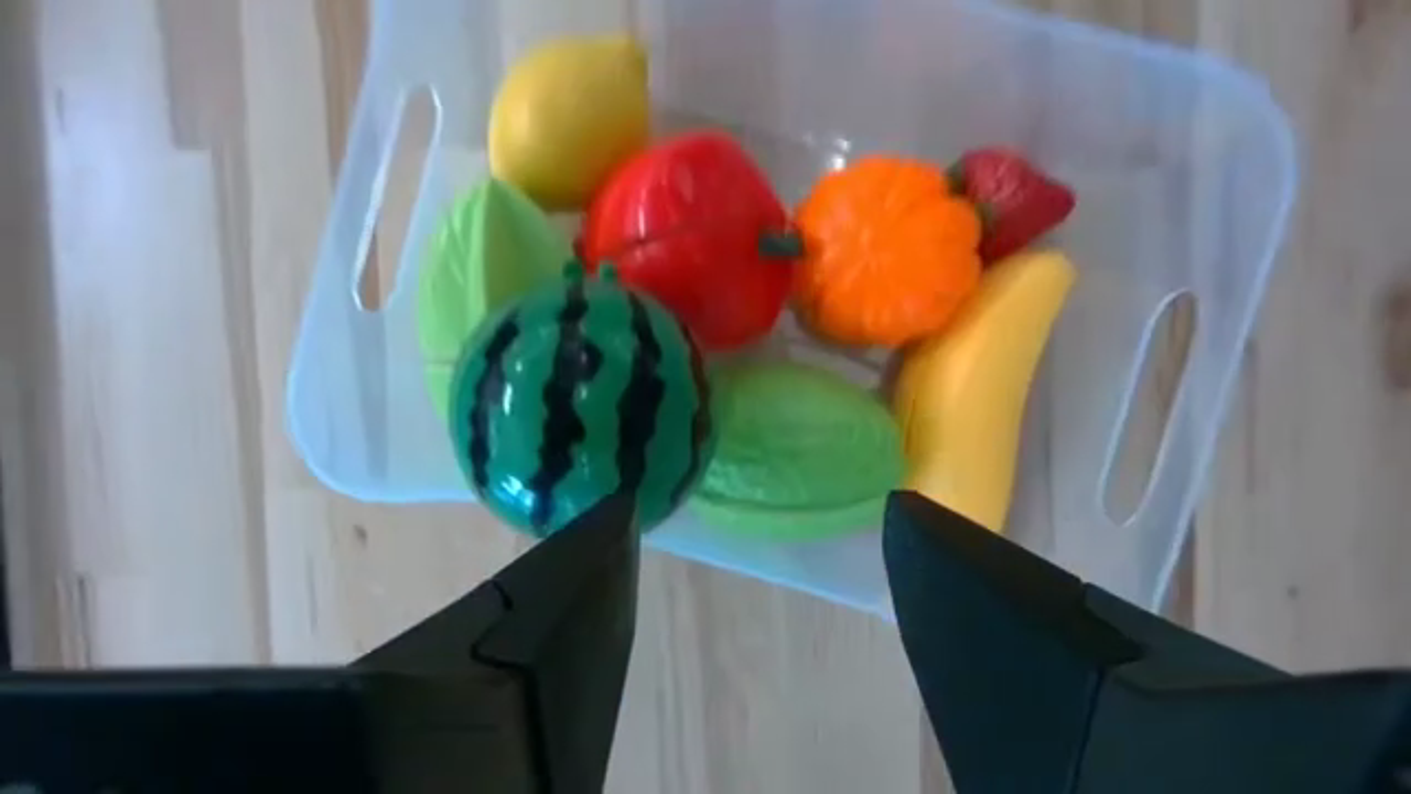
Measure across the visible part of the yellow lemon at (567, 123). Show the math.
True size: about 4.4 cm
Opposite edges: (491, 128), (650, 118)
Size in the image = sqrt((650 - 491)^2 + (128 - 118)^2) = 159 px
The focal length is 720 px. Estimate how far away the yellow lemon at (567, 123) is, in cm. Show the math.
Distance = focal length * true size / size in the image = 720 * 4.4 / 159 = 19.9 cm
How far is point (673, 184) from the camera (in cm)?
17.7
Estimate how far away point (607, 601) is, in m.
0.08
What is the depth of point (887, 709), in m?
0.23
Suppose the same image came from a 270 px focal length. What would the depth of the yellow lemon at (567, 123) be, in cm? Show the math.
Distance = focal length * true size / size in the image = 270 * 4.4 / 159 = 7.5 cm
